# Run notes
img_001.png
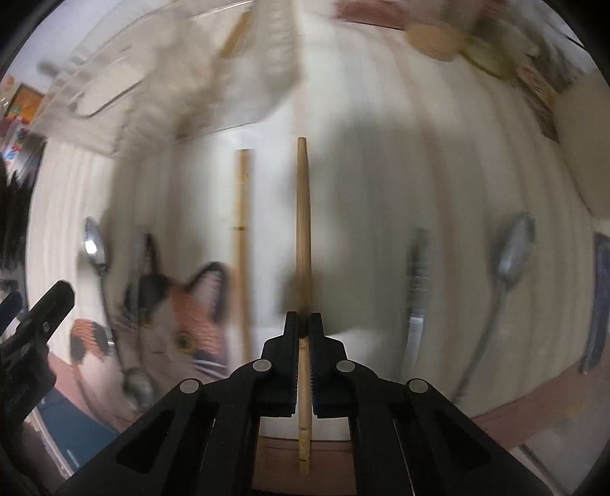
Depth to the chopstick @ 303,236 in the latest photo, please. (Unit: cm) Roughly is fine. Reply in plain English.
The distance from the camera to the chopstick @ 303,236 in the latest photo is 13 centimetres.
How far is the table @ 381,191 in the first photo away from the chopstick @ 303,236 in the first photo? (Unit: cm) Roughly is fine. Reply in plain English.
distance from the table @ 381,191 in the first photo to the chopstick @ 303,236 in the first photo is roughly 5 centimetres
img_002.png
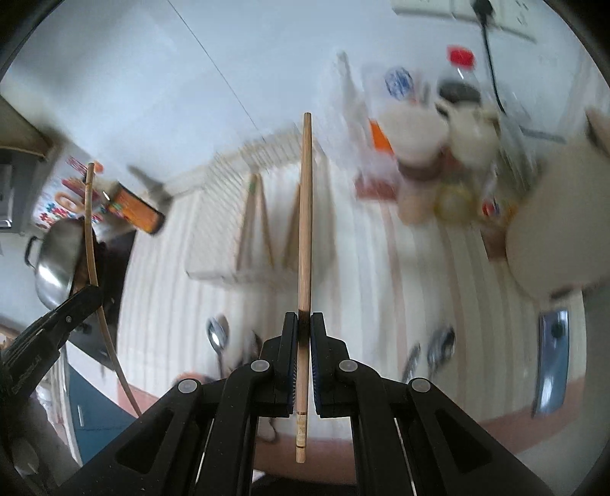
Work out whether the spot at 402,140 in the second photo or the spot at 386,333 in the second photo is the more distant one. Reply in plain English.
Given the spot at 402,140 in the second photo and the spot at 386,333 in the second photo, the farther one from the lens is the spot at 386,333 in the second photo.
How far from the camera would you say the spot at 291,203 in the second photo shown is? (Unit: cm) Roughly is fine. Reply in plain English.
The image puts the spot at 291,203 in the second photo shown at a depth of 40 centimetres.
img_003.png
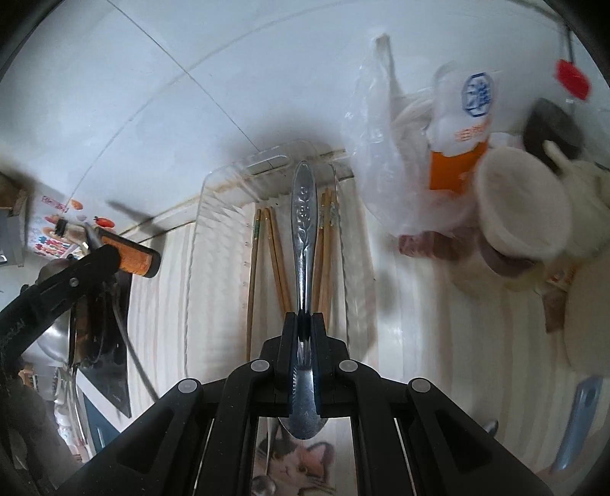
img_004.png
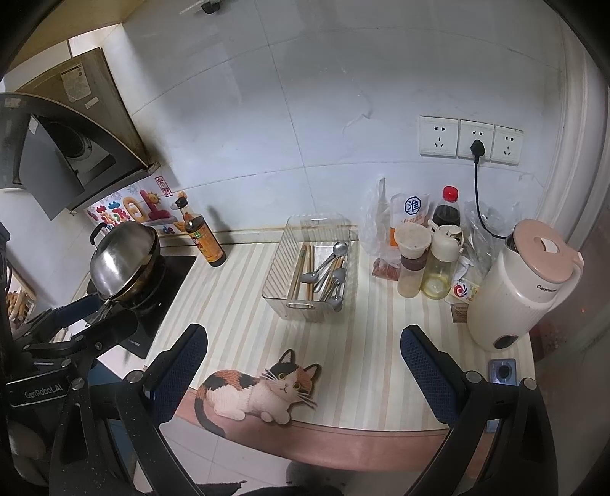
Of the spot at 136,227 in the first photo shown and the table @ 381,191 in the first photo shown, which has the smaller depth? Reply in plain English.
Depth-wise, of the spot at 136,227 in the first photo shown and the table @ 381,191 in the first photo shown, the nearer is the table @ 381,191 in the first photo shown.
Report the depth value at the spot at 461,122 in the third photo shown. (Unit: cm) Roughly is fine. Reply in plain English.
The spot at 461,122 in the third photo shown has a depth from the camera of 14 centimetres.
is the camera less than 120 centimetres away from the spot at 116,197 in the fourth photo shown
Yes.
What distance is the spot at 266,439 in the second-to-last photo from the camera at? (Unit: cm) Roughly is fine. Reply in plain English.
Measured from the camera, the spot at 266,439 in the second-to-last photo is 26 centimetres away.
